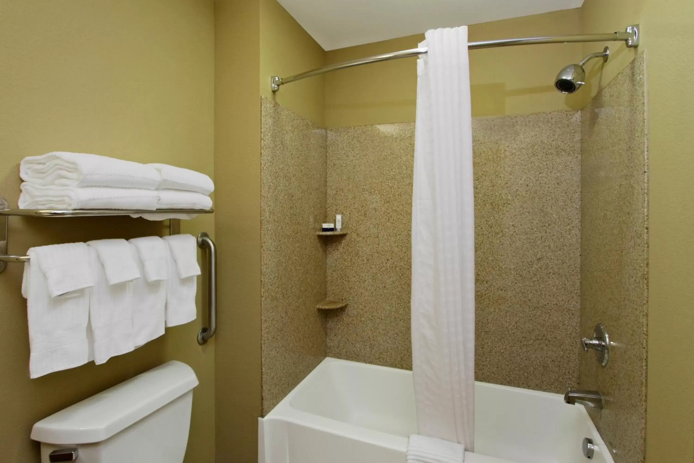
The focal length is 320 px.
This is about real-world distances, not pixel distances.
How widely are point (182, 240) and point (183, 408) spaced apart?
63 cm

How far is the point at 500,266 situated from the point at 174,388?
1.70 m

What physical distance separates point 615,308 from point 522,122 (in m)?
1.06

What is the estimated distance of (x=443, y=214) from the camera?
1242mm

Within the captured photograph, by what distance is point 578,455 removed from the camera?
60.2 inches

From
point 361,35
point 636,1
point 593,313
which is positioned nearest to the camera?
point 636,1

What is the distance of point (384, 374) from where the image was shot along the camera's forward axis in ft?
6.72

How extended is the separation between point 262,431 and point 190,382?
520mm

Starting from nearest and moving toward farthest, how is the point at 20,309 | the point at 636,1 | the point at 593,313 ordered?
1. the point at 20,309
2. the point at 636,1
3. the point at 593,313

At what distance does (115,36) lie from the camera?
115 centimetres

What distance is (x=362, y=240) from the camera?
215 cm

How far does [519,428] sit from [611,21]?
6.52 ft

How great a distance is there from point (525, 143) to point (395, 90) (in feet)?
2.73

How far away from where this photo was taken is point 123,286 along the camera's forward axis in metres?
1.01

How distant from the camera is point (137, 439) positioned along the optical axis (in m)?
1.03

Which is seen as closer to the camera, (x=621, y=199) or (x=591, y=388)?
(x=621, y=199)

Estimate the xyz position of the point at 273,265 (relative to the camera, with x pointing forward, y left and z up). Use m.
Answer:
(1.63, 0.37, -0.17)

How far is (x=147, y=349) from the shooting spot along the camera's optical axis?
4.20 feet

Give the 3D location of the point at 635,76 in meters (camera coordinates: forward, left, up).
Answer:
(1.15, -1.02, 0.55)

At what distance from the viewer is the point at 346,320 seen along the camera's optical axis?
7.20ft

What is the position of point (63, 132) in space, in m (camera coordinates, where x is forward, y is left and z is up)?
(1.01, 0.88, 0.31)

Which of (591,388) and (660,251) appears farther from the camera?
(591,388)

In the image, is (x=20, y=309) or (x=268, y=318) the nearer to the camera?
(x=20, y=309)
